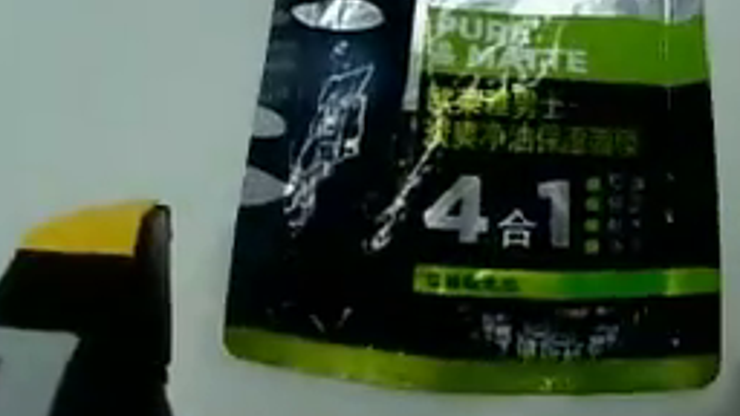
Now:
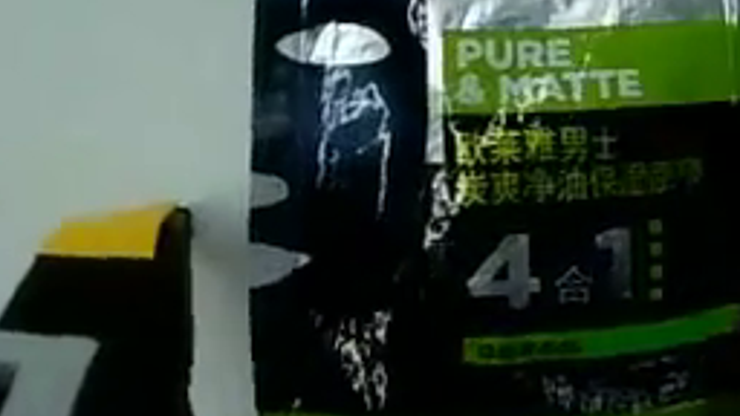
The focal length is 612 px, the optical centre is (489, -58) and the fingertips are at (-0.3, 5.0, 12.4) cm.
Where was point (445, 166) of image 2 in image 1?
[418, 114]
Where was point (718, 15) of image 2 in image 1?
[658, 15]
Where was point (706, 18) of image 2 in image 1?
[648, 17]
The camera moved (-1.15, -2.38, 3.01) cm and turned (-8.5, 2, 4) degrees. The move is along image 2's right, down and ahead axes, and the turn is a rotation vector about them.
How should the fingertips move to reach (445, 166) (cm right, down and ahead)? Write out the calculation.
Same point in image 1: (418, 114)
Lens distortion: small
Without the rotation = (418, 114) rotated by (8.5, -2, -4) degrees = (407, 25)
Shift in y = 25 - 166 = -141 px
Pixels from centre = 25 - (-58) = 83 px
Depth = (focal length × move down - pixels from centre × move ahead) / shift = (612 × (-2.38) - 83 × 3.01) / (-141) = (-1456.56 - 249.83) / (-141) = -1706.39 / (-141) = 12.1 cm
Right of the camera ≈ -0.9 cm
Down from the camera ≈ 4.7 cm
From the fingertips = (right, down, depth) - fingertips = (-0.9, 4.7, 12.1) - (-0.3, 5.0, 12.4) = (-0.6, -0.3, -0.3) cm
If I closed now, would that point be between the fingertips? yes
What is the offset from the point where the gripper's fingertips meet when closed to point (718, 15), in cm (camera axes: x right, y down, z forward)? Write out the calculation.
Same point in image 1: (658, 15)
Lens distortion: small
Without the rotation = (658, 15) rotated by (8.5, -2, -4) degrees = (636, -87)
Shift in y = -87 - 15 = -102 px
Pixels from centre = -87 - (-58) = -29 px
Depth = (focal length × move down - pixels from centre × move ahead) / shift = (612 × (-2.38) - (-29) × 3.01) / (-102) = (-1456.56 - (-87.29)) / (-102) = -1369.27 / (-102) = 13.4 cm
Right of the camera ≈ 5.3 cm
Down from the camera ≈ 1.7 cm
From the fingertips = (right, down, depth) - fingertips = (5.3, 1.7, 13.4) - (-0.3, 5.0, 12.4) = (5.6, -3.3, 1.0) cm
If I closed now, would that point be between the fingertips? no
